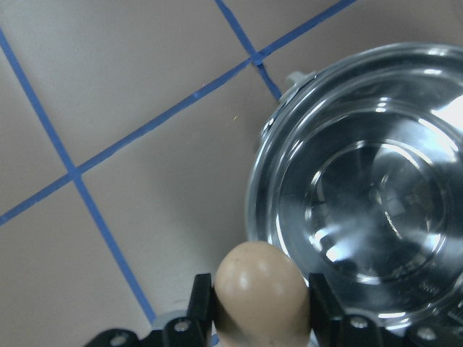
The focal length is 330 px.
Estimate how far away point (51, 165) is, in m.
0.378
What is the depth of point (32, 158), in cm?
38.1
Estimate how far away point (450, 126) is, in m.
0.268
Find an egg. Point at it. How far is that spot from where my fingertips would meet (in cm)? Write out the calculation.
Where the fingertips would meet: pixel (259, 294), depth ≈ 16.0 cm
Egg: pixel (261, 289), depth ≈ 13.3 cm
Ahead = object depth - fingertip depth = 13.3 - 16.0 = -2.7 cm
Right of the fingertips ≈ -0.1 cm
Down from the fingertips ≈ -1.2 cm
Total distance = sqrt(ahead^2 + right^2 + down^2) = sqrt((-2.7)^2 + (-0.1)^2 + (-1.2)^2) = 3.0 cm
